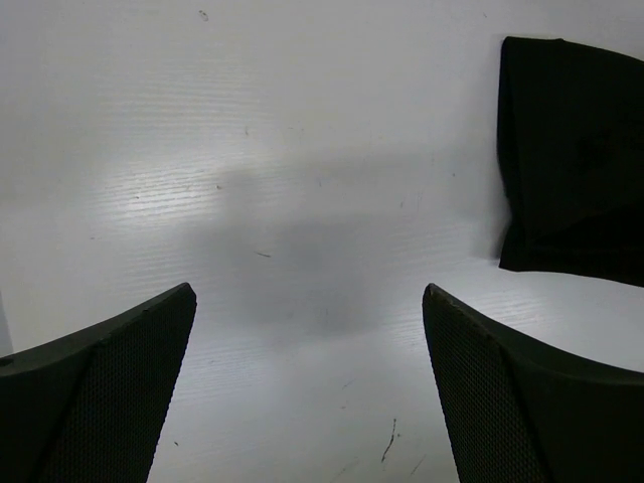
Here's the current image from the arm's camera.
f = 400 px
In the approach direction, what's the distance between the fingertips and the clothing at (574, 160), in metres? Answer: About 0.184 metres, forward only.
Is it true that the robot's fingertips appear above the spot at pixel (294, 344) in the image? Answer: Yes.
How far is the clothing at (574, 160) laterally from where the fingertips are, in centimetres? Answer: It comes to 21.6 centimetres right.
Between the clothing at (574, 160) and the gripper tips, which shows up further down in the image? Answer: In the image, the gripper tips appear further down.
